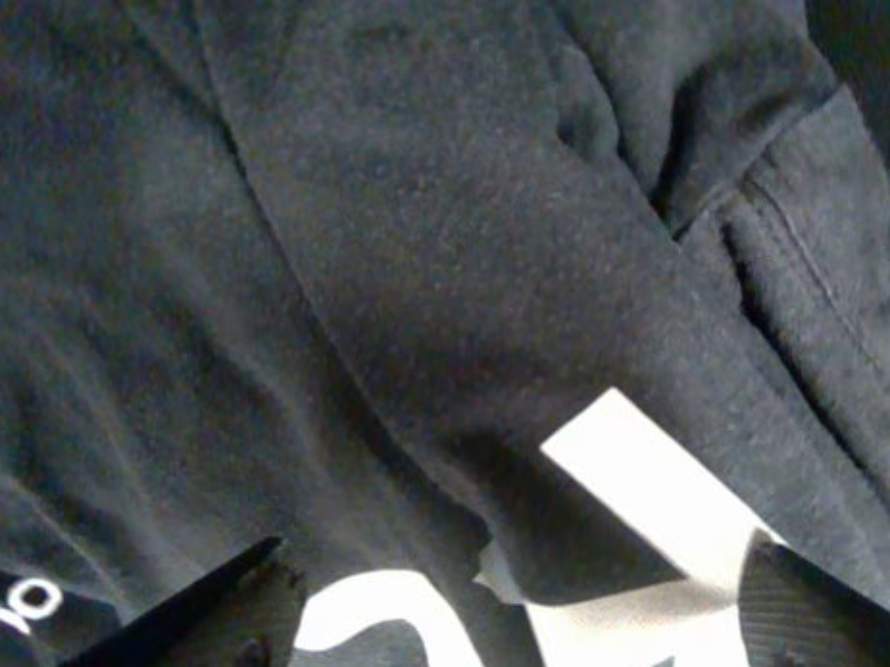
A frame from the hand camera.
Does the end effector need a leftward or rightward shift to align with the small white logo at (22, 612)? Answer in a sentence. The small white logo at (22, 612) lies to the gripper's left.
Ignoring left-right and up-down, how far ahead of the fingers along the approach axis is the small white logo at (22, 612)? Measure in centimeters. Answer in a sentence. Projected onto the approach axis, the distance from the fingertips to the small white logo at (22, 612) comes to 2.2 cm.
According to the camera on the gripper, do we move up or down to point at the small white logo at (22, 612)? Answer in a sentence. In the camera picture, the jaws need to travel toward the small white logo at (22, 612) by going down.
